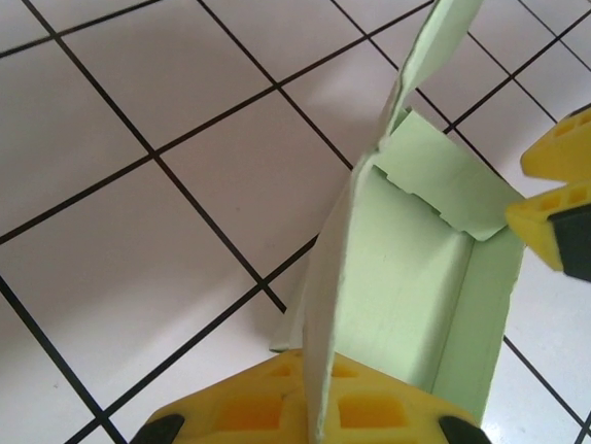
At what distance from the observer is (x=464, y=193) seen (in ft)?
0.81

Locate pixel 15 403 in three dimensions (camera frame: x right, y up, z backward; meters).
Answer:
(-0.124, -0.081, -0.181)

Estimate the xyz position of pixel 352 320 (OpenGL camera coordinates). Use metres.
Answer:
(0.032, -0.056, -0.230)

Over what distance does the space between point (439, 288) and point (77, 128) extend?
23.7cm

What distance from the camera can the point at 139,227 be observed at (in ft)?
0.74

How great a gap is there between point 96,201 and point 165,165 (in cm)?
4.3

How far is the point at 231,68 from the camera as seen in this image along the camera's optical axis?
0.28 meters

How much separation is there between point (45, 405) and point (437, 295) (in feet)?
0.71

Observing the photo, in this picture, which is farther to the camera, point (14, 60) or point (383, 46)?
point (383, 46)

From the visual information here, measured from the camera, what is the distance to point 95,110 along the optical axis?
24.2 centimetres

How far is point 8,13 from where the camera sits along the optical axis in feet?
0.82

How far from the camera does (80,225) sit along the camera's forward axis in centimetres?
21.6

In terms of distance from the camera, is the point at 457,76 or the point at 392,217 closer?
the point at 392,217

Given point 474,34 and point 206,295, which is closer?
point 206,295

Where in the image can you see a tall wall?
[329, 284]

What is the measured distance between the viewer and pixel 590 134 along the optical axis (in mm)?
211

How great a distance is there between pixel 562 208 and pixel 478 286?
0.257 feet

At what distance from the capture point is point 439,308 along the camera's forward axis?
0.25m
